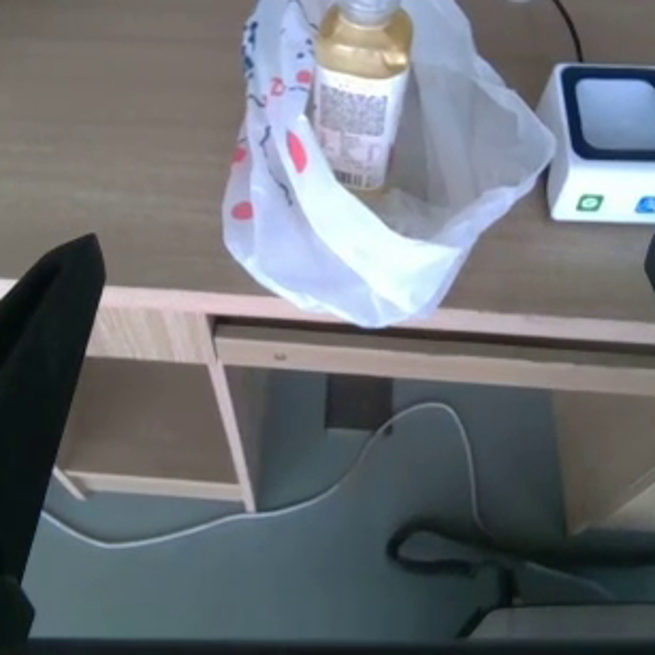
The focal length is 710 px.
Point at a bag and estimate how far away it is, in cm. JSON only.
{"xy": [357, 263], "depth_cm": 42.6}
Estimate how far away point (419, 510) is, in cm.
106.2
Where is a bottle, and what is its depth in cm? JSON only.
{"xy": [365, 24], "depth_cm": 41.4}
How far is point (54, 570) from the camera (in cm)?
101.5
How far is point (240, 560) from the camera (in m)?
1.023
